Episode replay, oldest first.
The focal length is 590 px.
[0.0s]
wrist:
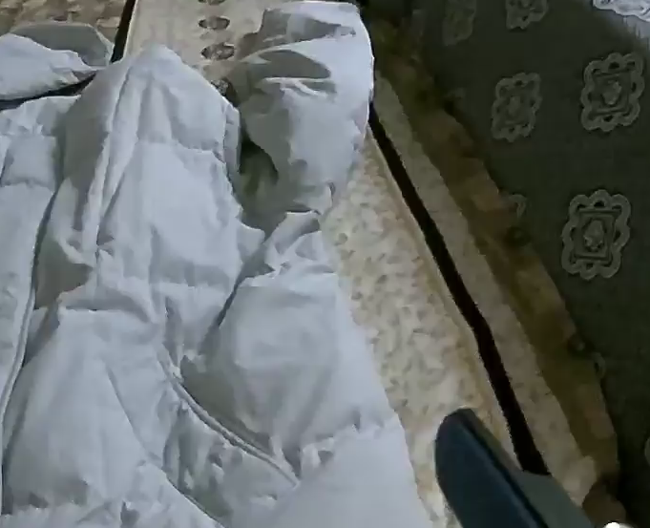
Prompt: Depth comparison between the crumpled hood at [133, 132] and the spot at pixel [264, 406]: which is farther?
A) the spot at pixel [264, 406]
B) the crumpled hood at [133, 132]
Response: B

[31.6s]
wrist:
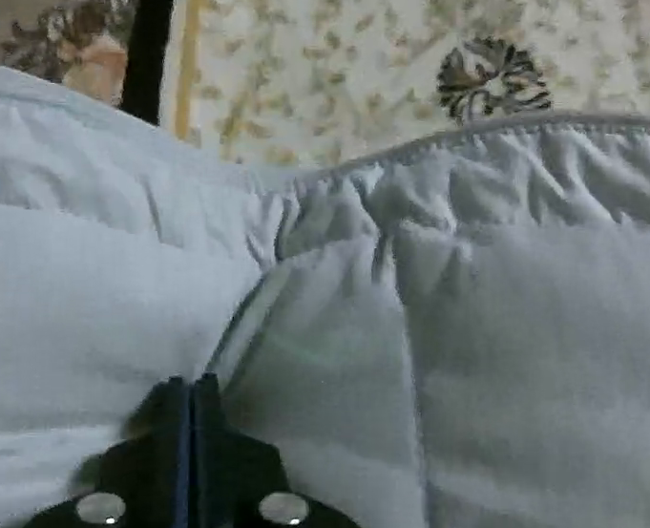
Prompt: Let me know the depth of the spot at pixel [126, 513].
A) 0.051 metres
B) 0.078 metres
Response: B

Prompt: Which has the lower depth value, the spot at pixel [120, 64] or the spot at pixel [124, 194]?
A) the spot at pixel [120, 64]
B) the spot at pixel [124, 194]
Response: B

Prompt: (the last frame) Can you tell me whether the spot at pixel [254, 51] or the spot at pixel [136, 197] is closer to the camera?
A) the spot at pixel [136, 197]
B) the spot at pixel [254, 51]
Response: A

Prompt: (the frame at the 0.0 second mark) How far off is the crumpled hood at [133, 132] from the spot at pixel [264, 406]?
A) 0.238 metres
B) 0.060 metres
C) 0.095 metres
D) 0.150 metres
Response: A

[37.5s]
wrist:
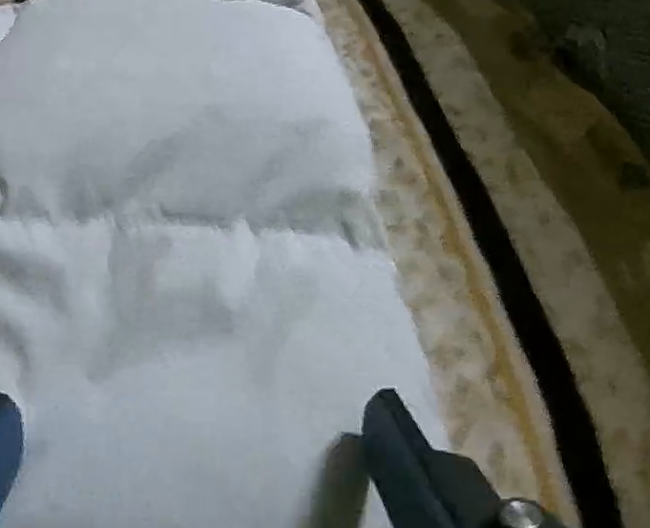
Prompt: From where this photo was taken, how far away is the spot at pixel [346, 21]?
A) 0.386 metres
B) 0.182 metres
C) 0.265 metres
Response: A

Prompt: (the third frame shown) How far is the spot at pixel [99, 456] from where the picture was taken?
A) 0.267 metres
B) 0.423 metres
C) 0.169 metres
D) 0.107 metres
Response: D

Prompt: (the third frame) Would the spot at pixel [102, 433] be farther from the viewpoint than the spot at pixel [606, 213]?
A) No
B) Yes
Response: A

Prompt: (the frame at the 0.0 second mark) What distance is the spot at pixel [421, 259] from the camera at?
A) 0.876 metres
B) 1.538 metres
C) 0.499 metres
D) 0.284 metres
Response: C

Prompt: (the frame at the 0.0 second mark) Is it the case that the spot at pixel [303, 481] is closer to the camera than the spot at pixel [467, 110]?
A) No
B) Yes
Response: B

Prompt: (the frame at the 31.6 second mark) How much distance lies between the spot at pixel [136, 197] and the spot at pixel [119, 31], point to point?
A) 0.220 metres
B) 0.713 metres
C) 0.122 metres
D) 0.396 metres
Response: C

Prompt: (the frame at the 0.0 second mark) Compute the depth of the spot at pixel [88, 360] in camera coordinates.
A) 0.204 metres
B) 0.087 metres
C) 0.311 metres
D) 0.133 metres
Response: C

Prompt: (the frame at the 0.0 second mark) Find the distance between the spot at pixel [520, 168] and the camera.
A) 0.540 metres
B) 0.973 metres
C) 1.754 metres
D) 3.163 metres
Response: A

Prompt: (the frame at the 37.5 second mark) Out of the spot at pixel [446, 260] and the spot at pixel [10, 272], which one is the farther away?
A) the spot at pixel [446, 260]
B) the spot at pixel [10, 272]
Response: A

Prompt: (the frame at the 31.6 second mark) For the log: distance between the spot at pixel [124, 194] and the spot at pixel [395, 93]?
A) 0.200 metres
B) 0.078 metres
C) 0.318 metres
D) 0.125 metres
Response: D

